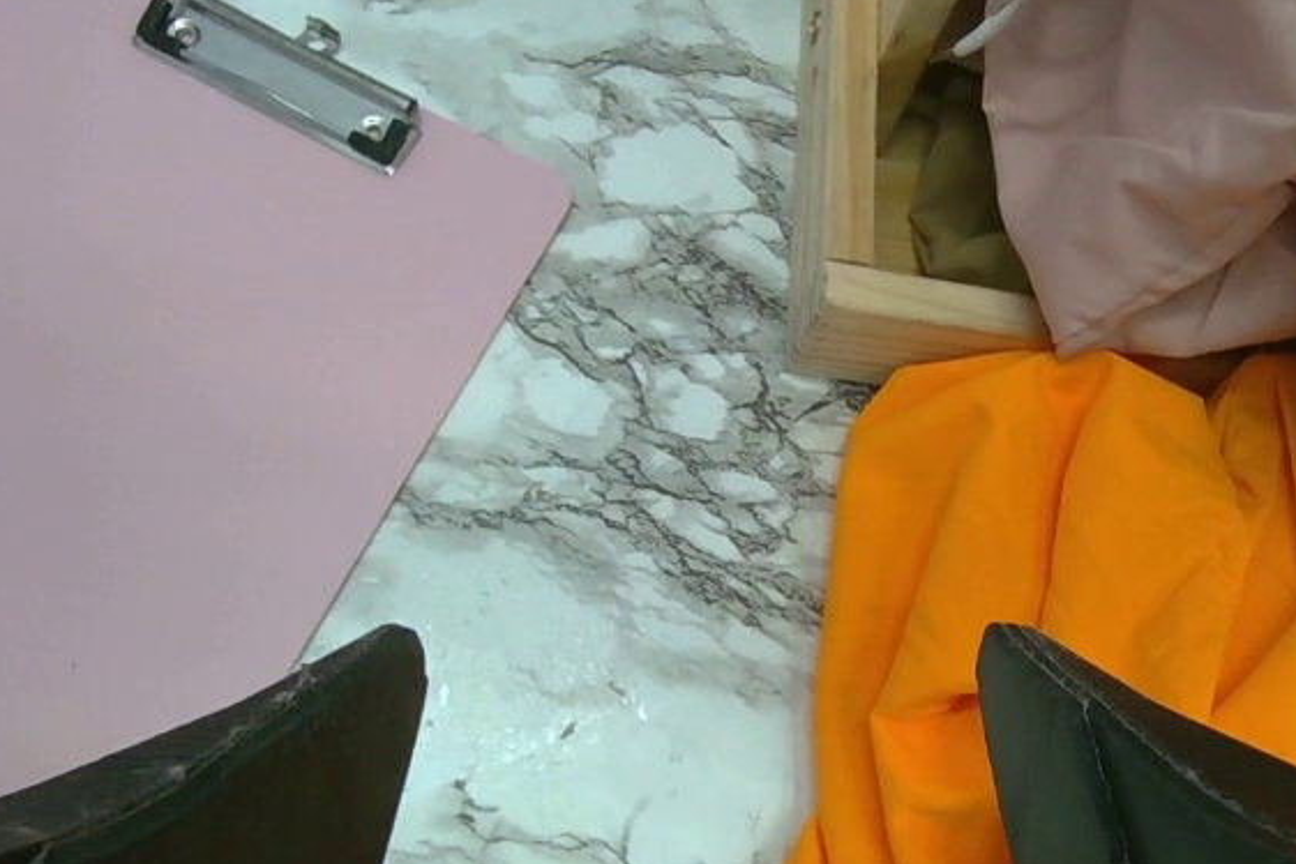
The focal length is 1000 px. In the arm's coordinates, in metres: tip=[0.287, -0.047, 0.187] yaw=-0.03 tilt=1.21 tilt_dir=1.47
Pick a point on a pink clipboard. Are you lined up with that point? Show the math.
Pink clipboard: at (130, 319)
Going straight down, the gripper lands at: (610, 761)
Gap right in the picture ≈ -0.159 m
Gap up in the picture ≈ 0.133 m
Picture right, in the arm's axes = (cos(yaw), sin(yaw)) = (cos(-0.03), sin(-0.03)) = (1.000, -0.030)
Picture up, in the arm's axes = (-sin(yaw), cos(yaw)) = (0.030, 1.000)
Move = gap right * picture right + gap up * picture up = -0.159 * (1.000, -0.030) + 0.133 * (0.030, 1.000) = (-0.155, 0.138) m
Target = tip + move = (0.287, -0.047) + (-0.155, 0.138) = (0.132, 0.091) m
Distance to move = sqrt((-0.155)^2 + 0.138^2) = 0.208 m
Lined up (within 0.02 m)? 0.208 >= 0.02, so no
